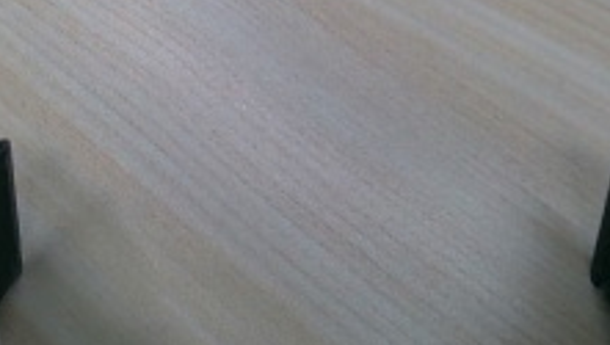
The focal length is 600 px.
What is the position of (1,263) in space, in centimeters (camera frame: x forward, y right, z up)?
(7.6, -4.0, -1.2)

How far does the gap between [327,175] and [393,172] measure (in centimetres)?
1.2

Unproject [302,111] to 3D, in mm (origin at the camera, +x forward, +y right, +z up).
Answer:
(109, -1, 11)

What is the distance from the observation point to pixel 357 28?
0.117 meters

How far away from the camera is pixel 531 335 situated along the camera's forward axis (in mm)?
98

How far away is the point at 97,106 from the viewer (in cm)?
10.6

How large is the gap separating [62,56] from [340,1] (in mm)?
56

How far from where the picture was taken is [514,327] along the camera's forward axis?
98 mm

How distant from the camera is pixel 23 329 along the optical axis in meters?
0.091

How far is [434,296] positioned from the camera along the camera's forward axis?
0.099 meters

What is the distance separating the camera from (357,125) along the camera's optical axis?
0.109 m

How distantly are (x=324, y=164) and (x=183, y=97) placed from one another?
0.028m

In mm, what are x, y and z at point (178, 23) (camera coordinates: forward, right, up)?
(114, -25, 29)

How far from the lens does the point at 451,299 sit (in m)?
0.099

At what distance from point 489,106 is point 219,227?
54mm

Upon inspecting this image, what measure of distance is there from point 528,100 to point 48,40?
0.301 feet

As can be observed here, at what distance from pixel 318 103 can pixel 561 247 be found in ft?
0.154

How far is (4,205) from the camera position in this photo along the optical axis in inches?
2.94
